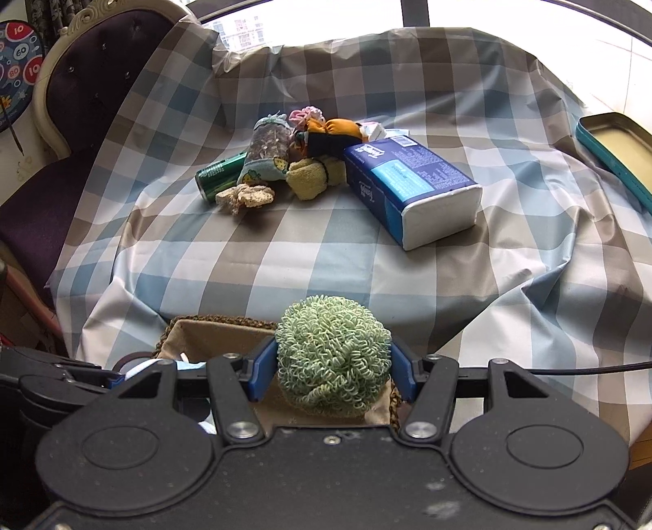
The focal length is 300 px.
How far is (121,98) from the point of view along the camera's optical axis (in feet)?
1.77

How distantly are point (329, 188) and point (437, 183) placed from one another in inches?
6.98

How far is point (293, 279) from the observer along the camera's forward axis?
322 mm

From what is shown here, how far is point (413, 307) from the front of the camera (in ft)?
0.92

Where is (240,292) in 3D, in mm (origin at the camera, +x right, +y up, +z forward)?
(-104, -28, 326)

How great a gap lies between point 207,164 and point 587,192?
0.73 m

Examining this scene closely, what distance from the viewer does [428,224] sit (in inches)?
11.76

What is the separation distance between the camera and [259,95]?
0.61 metres

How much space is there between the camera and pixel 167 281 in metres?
0.36

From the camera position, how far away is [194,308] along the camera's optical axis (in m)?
0.33

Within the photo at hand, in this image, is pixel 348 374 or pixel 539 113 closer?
pixel 348 374

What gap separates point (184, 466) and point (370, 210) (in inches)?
13.97

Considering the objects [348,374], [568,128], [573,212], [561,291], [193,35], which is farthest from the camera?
[193,35]

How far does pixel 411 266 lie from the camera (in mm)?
304

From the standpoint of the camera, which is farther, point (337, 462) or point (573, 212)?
point (573, 212)

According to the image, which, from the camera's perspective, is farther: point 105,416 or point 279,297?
point 279,297

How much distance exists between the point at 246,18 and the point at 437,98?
672 millimetres

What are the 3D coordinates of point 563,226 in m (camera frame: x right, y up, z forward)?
(0.278, 0.051, 0.290)

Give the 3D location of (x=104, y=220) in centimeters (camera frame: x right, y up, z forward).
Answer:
(-50.3, 10.4, 52.0)

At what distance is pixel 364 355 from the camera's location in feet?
0.39

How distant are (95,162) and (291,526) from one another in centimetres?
77.1

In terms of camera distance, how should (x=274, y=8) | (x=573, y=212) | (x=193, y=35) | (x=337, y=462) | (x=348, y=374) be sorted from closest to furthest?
(x=337, y=462) < (x=348, y=374) < (x=573, y=212) < (x=193, y=35) < (x=274, y=8)

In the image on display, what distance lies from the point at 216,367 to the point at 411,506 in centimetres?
7.1
